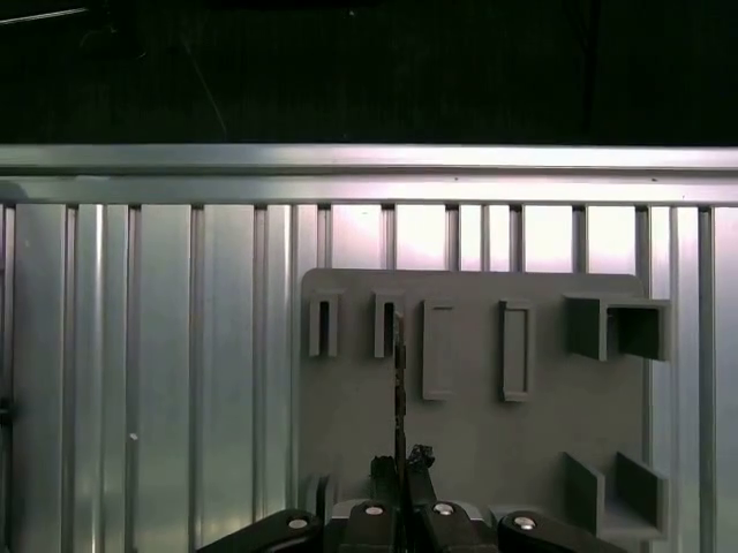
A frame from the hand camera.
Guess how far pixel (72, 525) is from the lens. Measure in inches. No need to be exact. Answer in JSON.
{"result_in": 11}
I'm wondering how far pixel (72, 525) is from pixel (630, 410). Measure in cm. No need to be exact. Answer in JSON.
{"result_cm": 35}
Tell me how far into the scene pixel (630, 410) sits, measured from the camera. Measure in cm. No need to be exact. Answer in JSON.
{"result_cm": 27}
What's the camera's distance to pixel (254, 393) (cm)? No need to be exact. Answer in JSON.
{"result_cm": 28}
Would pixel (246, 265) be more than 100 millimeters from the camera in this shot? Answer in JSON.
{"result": true}
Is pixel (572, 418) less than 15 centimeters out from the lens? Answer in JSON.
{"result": false}
